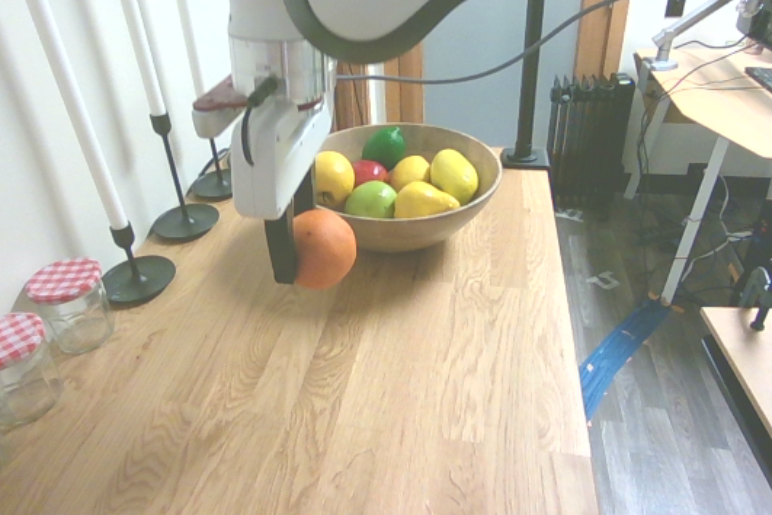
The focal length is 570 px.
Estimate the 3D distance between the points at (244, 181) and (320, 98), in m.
0.108
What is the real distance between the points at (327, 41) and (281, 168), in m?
0.122
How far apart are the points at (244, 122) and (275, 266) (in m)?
0.178
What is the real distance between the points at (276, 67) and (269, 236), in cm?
15.3
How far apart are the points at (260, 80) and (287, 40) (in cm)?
3.8
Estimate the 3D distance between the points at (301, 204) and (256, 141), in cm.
16.9
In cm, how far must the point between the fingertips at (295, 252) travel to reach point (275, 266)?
3.8
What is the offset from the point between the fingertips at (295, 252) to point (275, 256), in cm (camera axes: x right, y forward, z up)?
-1.4, -4.2, 0.0
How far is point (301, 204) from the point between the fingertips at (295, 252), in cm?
4.8
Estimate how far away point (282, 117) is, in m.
0.428
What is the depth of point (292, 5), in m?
0.343
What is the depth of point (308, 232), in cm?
58.5
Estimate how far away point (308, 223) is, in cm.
58.0
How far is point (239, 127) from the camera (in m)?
0.413
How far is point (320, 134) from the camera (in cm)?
55.1
